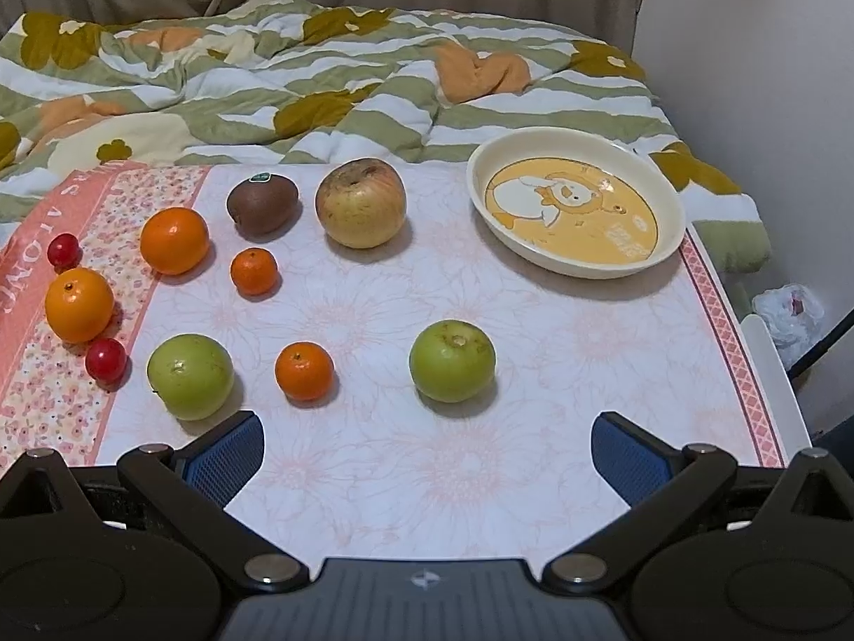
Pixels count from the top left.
will need to grip the kiwi, how wide is it
I need it in centimeters. Round it. Tell me briefly. The width of the kiwi is 6 cm.
How far into the scene is the kiwi, counting from the camera? I need it in centimeters. Round it. Tell me briefly. The kiwi lies at roughly 41 cm from the camera.
The cream oval dish @ 569,201 and the kiwi @ 262,201: distance? I need it in centimeters. Round it. Tell me briefly. The cream oval dish @ 569,201 and the kiwi @ 262,201 sit about 27 cm from each other.
